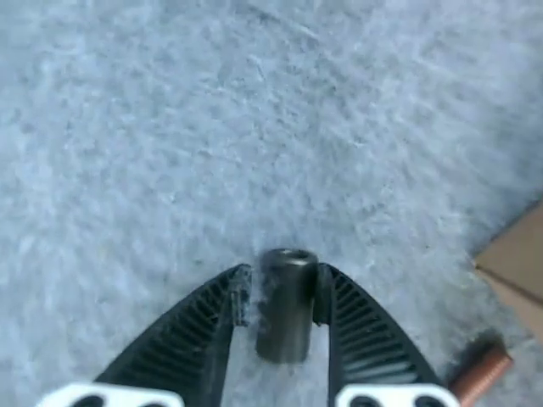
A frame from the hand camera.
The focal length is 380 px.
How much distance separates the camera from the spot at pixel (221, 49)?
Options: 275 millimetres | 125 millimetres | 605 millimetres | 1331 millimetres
125 millimetres
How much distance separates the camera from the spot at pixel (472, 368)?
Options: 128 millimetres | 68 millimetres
128 millimetres
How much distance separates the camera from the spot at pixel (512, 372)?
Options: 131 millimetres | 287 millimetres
131 millimetres
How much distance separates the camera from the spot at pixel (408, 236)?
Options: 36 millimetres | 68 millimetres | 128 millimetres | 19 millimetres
128 millimetres
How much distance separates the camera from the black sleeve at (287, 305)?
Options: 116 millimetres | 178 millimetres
116 millimetres
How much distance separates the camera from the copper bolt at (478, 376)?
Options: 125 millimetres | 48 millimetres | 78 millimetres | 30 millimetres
125 millimetres
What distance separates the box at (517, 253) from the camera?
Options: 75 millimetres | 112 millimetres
112 millimetres
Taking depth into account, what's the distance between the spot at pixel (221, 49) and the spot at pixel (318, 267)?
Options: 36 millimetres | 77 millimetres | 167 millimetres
77 millimetres
